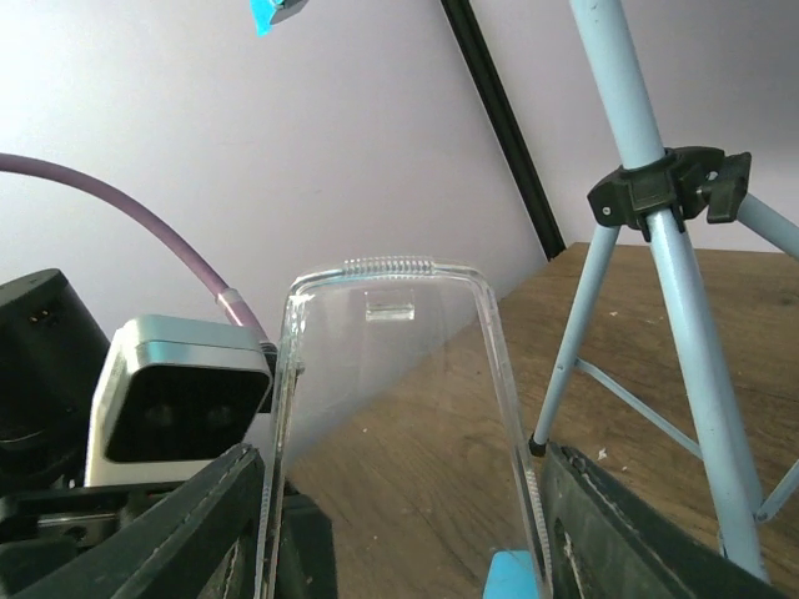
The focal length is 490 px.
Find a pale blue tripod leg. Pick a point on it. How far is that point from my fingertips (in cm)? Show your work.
Where the fingertips would meet: pixel (405, 475), depth ~ 9.5 cm
Pale blue tripod leg: pixel (676, 261), depth ~ 21.6 cm
Ahead = object depth - fingertip depth = 21.6 - 9.5 = 12.1 cm
Right of the fingertips ~ 12.3 cm
Down from the fingertips ~ -5.1 cm
Total distance = sqrt(ahead**2 + right**2 + down**2) = sqrt(12.1**2 + 12.3**2 + (-5.1)**2) = 18.0 cm
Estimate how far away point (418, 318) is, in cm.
11.1
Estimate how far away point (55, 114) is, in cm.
56.5
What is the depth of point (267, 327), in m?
0.72
